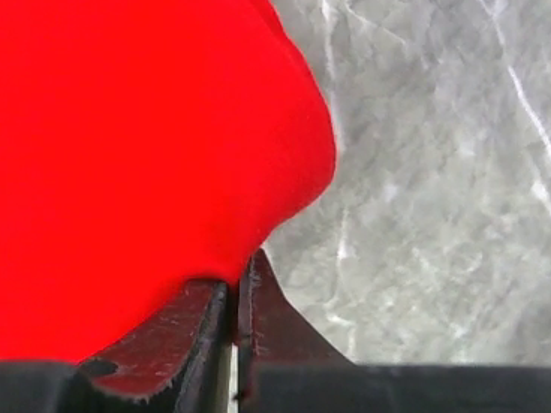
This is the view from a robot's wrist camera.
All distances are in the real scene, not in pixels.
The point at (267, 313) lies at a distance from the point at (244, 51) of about 136 millimeters.
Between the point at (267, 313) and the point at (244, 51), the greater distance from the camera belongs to the point at (244, 51).
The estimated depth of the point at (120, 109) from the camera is 214 millimeters.
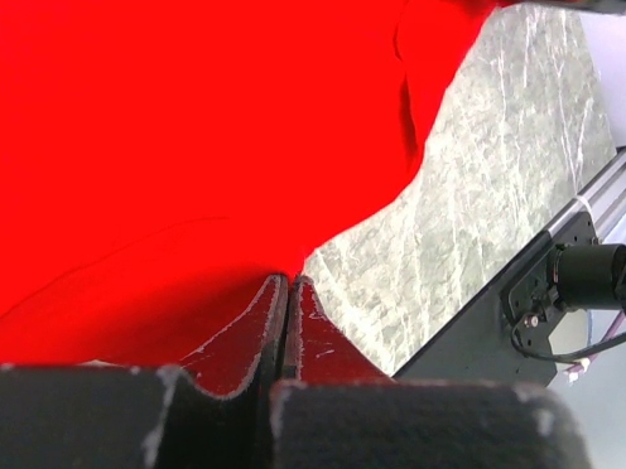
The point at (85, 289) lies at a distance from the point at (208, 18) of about 163 millimeters.
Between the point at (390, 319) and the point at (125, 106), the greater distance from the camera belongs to the point at (390, 319).
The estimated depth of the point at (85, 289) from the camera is 216 millimeters.
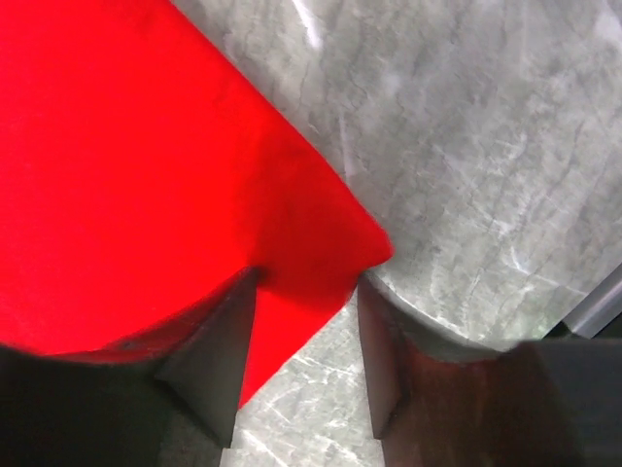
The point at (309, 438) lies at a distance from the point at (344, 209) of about 130 millimeters.
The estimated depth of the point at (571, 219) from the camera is 140 millimeters.
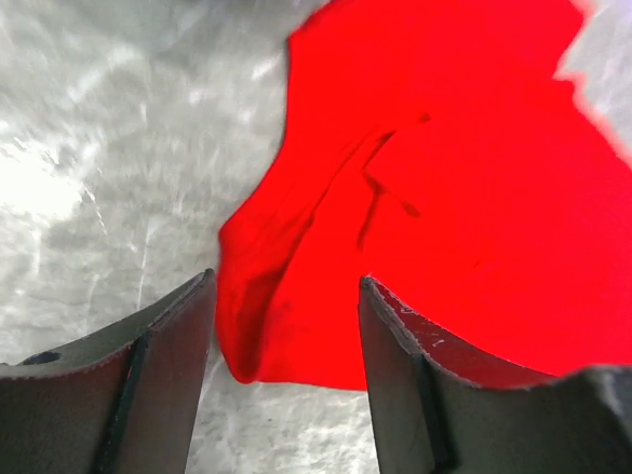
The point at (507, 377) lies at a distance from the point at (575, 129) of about 493 millimeters.
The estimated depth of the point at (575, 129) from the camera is 465 millimeters.
